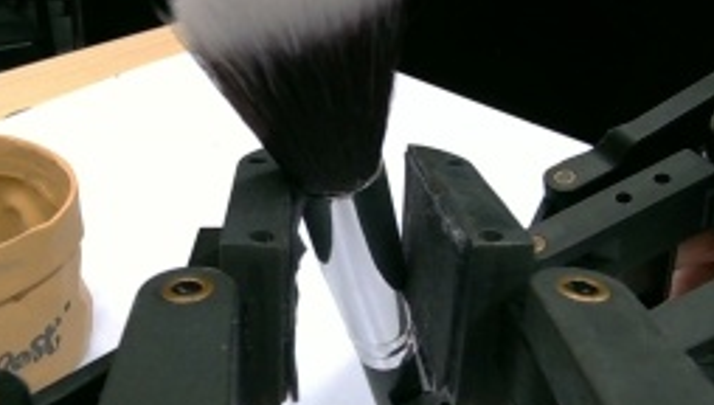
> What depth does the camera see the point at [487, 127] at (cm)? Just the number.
46.9
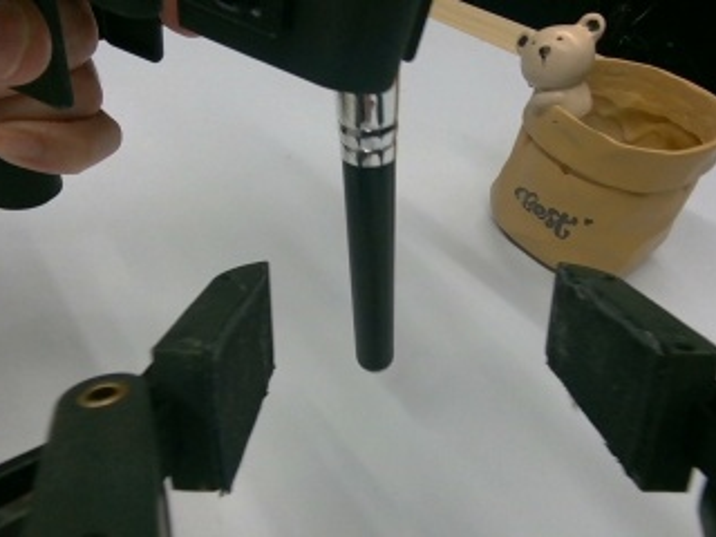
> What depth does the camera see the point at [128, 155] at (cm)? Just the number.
31.1
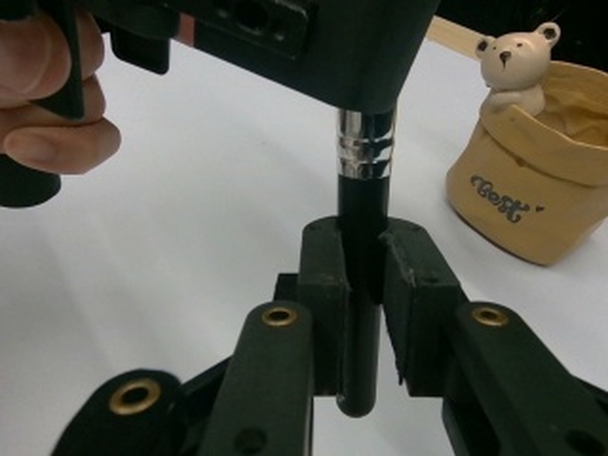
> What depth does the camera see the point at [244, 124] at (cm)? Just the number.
31.1
